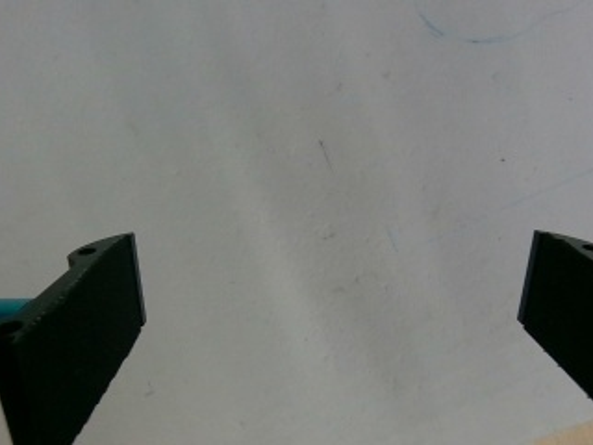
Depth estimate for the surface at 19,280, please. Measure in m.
0.208 meters.
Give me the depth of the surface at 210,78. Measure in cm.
About 18.8 centimeters from the camera.
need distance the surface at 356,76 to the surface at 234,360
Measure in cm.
I get 15.3 centimeters.
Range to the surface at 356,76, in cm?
18.6 centimeters from the camera.
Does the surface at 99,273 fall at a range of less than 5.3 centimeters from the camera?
no
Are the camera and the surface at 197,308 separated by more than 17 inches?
no
